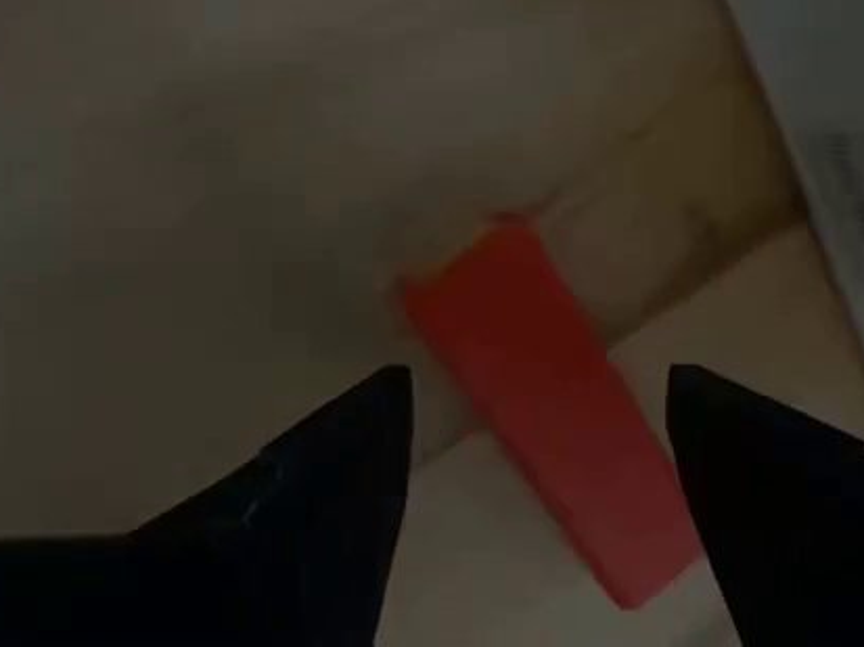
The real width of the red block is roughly 2.6 centimeters.
